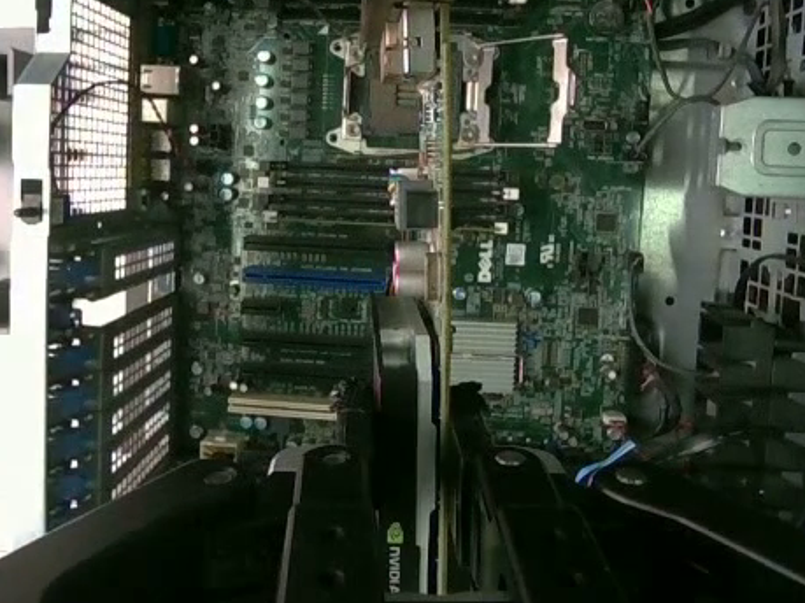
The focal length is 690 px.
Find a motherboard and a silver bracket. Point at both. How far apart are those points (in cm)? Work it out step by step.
Motherboard: pixel (467, 184), depth ≈ 42.5 cm
Silver bracket: pixel (783, 146), depth ≈ 33.4 cm
Difference in the image plane ≈ 14.3 cm
Depth difference = 42.5 − 33.4 = 9.1 cm
Total distance = √(difference in the image plane² + depth difference²) = √(14.3² + 9.1²) = 16.9 cm
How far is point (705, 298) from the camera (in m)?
0.434
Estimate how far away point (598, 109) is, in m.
0.419
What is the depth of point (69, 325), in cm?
33.3
